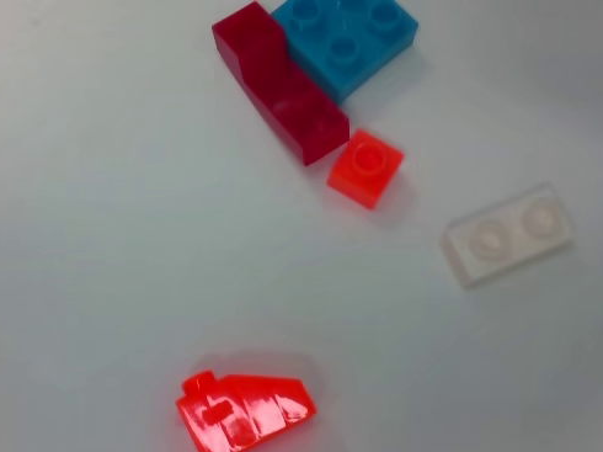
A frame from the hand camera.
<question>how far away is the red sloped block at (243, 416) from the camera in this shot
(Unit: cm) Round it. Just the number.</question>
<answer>19</answer>
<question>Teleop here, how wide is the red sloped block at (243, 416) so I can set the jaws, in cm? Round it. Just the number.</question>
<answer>2</answer>
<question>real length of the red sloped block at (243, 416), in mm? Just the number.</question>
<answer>30</answer>
